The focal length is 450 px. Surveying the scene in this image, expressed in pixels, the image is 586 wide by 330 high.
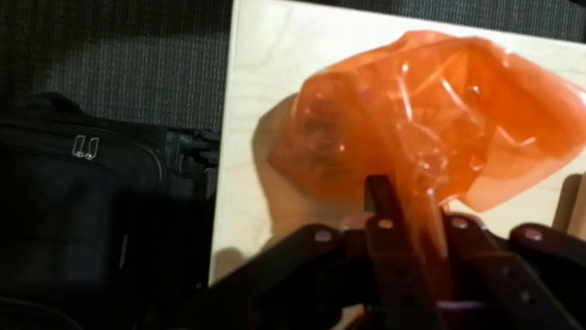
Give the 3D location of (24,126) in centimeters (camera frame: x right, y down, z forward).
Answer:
(-40.2, -5.8, 69.5)

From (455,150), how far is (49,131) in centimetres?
69.2

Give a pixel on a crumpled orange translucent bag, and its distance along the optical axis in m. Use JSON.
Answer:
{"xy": [426, 119], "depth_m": 0.150}

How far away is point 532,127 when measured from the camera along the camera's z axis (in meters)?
0.152

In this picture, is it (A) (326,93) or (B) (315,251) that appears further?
(A) (326,93)

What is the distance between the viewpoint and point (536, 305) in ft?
0.280

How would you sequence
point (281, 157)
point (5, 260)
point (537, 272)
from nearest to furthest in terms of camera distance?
1. point (537, 272)
2. point (281, 157)
3. point (5, 260)

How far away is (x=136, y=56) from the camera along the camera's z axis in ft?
3.050

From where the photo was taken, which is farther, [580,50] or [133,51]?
[133,51]

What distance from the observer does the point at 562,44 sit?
199mm

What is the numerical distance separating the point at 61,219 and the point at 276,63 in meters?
0.616

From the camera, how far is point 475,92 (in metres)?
0.155

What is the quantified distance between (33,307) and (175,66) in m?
0.504

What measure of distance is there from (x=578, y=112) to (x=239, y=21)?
0.432 ft

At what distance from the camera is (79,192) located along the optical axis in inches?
27.17

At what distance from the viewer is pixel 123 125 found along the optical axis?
2.429 feet

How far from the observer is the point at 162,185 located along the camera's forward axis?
2.348 ft

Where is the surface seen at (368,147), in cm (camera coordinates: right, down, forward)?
(2.7, -0.6, 15.9)
